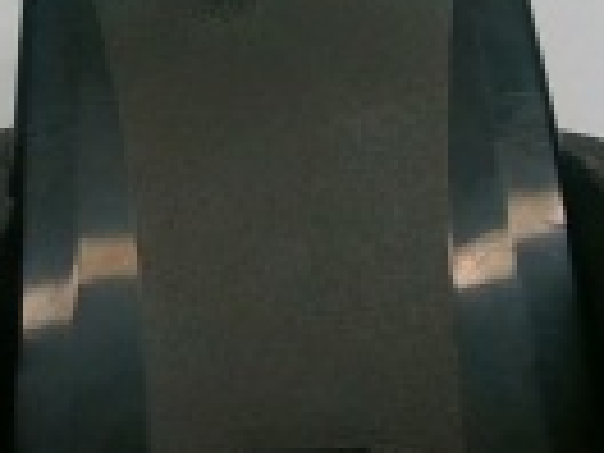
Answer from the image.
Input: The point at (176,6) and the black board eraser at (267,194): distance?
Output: Roughly 0.022 meters in a straight line.
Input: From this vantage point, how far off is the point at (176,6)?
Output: About 0.095 meters from the camera.
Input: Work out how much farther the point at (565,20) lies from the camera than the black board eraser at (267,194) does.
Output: Close to 0.133 meters.
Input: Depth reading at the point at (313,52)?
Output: I'd estimate 0.094 meters.
